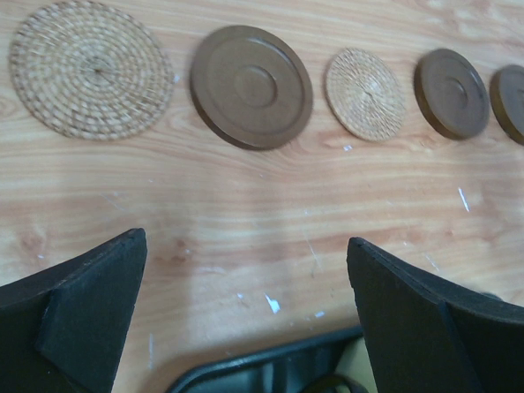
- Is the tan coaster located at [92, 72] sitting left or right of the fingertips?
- Left for the tan coaster located at [92, 72].
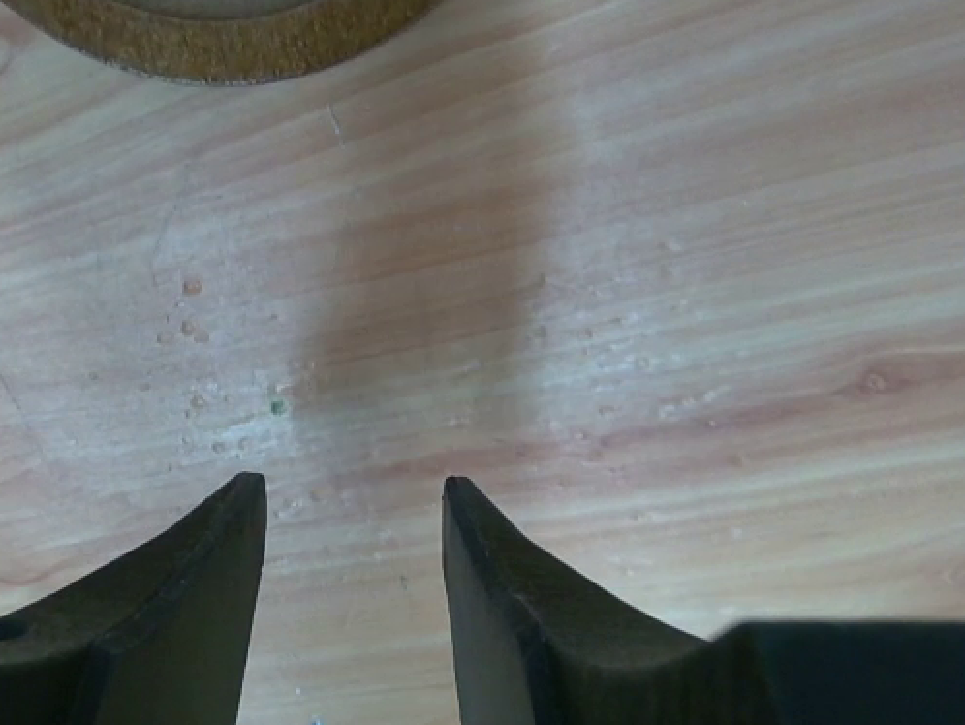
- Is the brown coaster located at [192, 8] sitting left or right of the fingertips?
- Left for the brown coaster located at [192, 8].
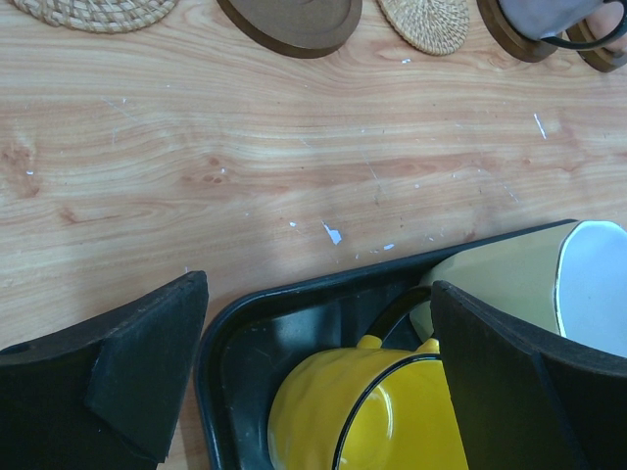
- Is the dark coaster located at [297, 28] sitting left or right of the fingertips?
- Left for the dark coaster located at [297, 28].
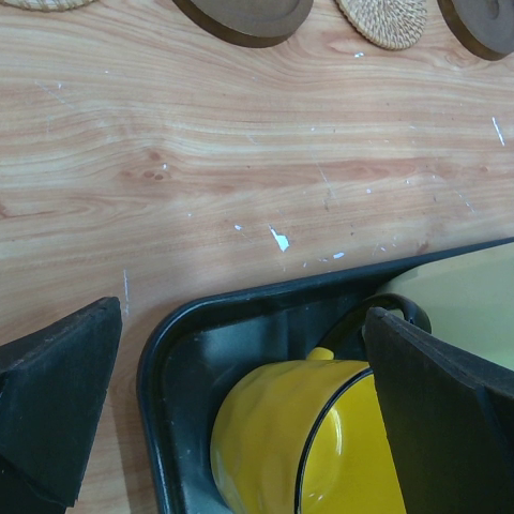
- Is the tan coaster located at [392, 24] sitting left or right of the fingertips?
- Right for the tan coaster located at [392, 24].
